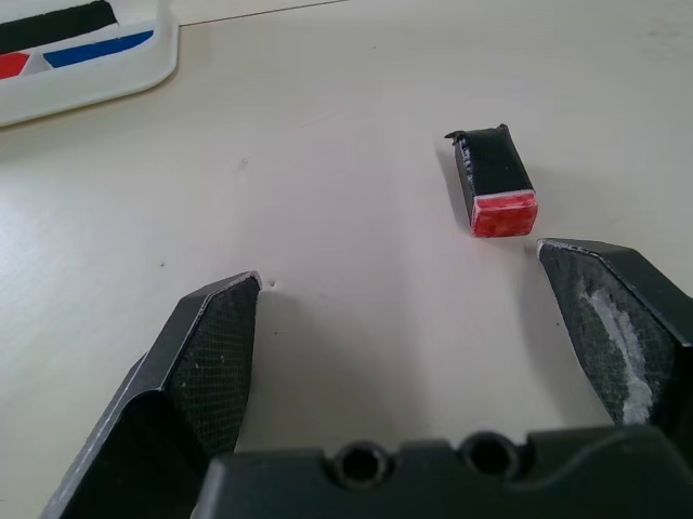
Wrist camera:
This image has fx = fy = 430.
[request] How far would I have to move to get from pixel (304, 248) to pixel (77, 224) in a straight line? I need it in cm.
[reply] 7.5 centimeters
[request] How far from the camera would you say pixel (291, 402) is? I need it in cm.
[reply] 9.2 centimeters
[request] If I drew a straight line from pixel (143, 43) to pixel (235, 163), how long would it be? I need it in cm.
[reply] 8.7 centimeters
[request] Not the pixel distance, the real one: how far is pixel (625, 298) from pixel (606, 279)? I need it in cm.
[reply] 0.6 centimeters
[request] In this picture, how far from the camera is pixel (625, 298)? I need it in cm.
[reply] 6.8 centimeters
